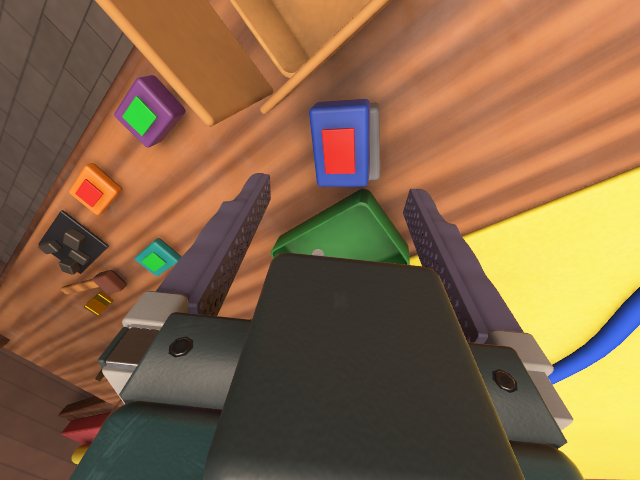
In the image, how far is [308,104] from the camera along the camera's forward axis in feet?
0.864

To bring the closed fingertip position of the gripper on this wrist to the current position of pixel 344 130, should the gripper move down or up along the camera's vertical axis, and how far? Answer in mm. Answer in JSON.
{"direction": "up", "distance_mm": 56}

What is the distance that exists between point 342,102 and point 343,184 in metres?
0.064

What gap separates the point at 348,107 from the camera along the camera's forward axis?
0.206m

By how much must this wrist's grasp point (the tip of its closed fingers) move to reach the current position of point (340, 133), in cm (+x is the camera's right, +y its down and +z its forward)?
(0.5, -5.4, 4.7)

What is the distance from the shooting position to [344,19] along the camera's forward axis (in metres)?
0.216

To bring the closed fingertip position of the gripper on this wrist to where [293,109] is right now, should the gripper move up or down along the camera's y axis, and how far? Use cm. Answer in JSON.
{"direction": "up", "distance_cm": 9.9}

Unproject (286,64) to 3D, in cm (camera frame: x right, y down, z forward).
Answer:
(-2.2, -11.7, 18.5)

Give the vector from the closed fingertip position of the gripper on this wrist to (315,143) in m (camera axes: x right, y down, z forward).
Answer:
(-0.015, -0.051, 0.060)

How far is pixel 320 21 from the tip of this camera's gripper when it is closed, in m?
0.156

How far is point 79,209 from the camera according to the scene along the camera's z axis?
0.416 meters

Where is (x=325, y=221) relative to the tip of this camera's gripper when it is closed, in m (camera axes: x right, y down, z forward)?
(-0.005, 0.008, 0.129)

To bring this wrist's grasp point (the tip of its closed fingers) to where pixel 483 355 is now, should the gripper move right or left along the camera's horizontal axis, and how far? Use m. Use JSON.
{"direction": "right", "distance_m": 0.025}

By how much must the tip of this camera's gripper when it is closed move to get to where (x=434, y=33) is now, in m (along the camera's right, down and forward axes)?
(0.078, -0.132, 0.048)

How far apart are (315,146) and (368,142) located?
43 millimetres

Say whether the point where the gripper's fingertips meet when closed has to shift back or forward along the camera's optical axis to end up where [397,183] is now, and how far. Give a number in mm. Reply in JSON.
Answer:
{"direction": "forward", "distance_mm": 127}

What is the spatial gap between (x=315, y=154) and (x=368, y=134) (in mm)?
46

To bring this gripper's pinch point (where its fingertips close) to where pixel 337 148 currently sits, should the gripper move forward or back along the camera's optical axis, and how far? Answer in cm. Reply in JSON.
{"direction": "forward", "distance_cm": 5.4}

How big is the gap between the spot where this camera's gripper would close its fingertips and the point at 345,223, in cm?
16.5

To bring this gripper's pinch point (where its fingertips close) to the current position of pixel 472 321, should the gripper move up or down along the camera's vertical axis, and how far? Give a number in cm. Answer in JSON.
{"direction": "down", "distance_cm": 5.2}
